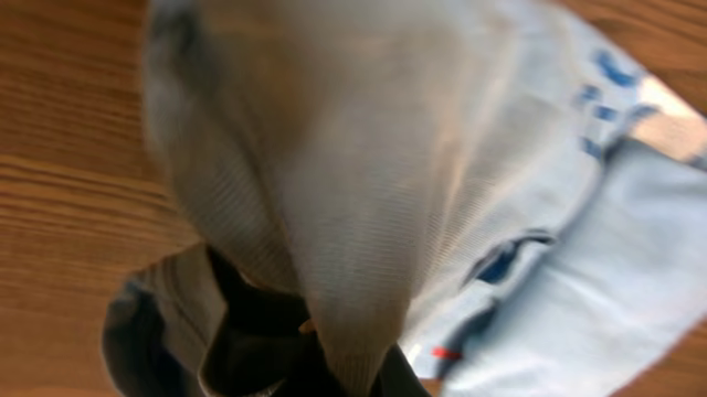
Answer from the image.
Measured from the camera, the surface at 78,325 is 8.1in away.
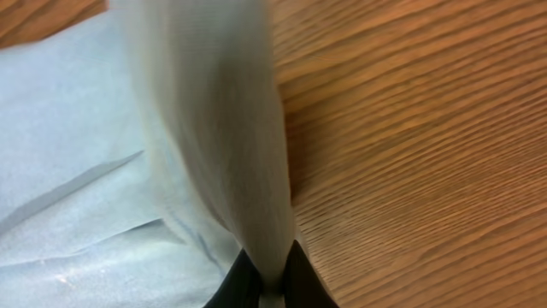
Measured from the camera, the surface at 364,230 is 7.7in away.
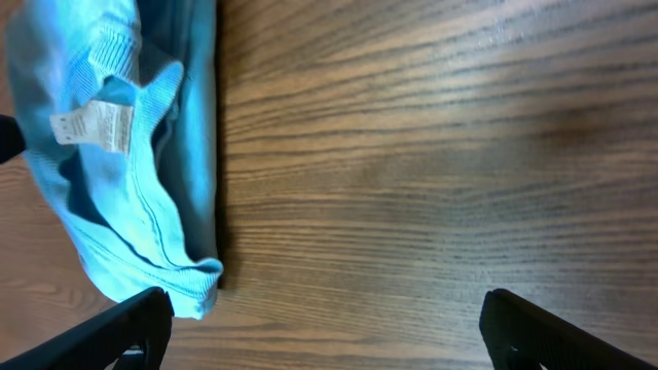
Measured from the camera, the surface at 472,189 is 5.9in away.
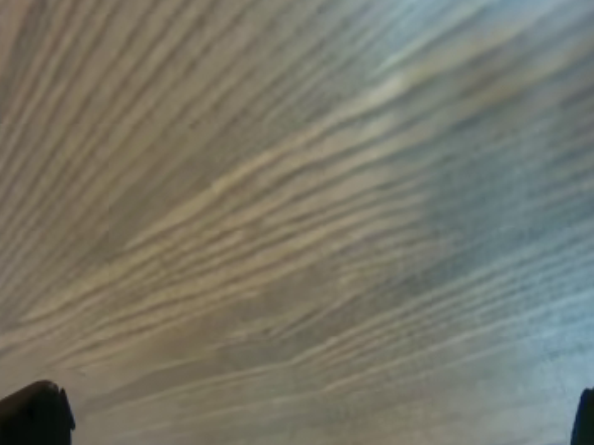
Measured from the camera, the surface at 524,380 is 8.3in away.
